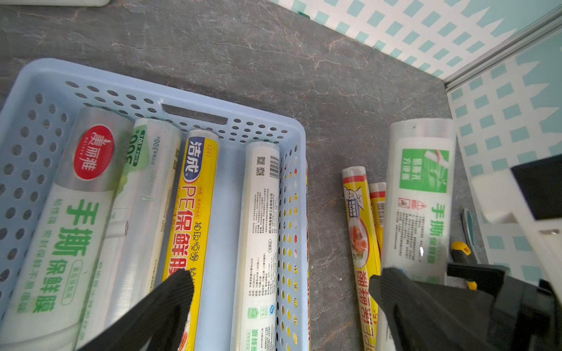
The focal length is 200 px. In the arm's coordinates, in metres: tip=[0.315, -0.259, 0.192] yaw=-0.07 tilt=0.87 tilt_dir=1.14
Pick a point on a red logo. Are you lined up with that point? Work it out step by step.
Red logo: pixel (94, 149)
Going straight down, the gripper lands at: (229, 256)
Gap right in the picture ≈ -0.141 m
Gap up in the picture ≈ 0.096 m
Picture right, in the arm's axes = (cos(yaw), sin(yaw)) = (cos(-0.07), sin(-0.07)) = (0.998, -0.070)
Picture up, in the arm's axes = (-sin(yaw), cos(yaw)) = (0.070, 0.998)
Move = gap right · picture right + gap up · picture up = -0.141 · (0.998, -0.070) + 0.096 · (0.070, 0.998) = (-0.134, 0.106) m
Goal = tip + move = (0.315, -0.259) + (-0.134, 0.106) = (0.181, -0.153) m
Length of the move = √((-0.134)² + 0.106²) = 0.171 m
Lined up (within 0.02 m)? 0.171 ≥ 0.02, so no
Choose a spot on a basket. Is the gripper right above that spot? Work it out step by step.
Basket: pixel (55, 87)
Going straight down, the gripper lands at: (229, 256)
Gap right in the picture ≈ -0.171 m
Gap up in the picture ≈ 0.139 m
Picture right, in the arm's axes = (cos(yaw), sin(yaw)) = (cos(-0.07), sin(-0.07)) = (0.998, -0.070)
Picture up, in the arm's axes = (-sin(yaw), cos(yaw)) = (0.070, 0.998)
Move = gap right · picture right + gap up · picture up = -0.171 · (0.998, -0.070) + 0.139 · (0.070, 0.998) = (-0.161, 0.151) m
Goal = tip + move = (0.315, -0.259) + (-0.161, 0.151) = (0.154, -0.108) m
Length of the move = √((-0.161)² + 0.151²) = 0.221 m
Lined up (within 0.02 m)? 0.221 ≥ 0.02, so no
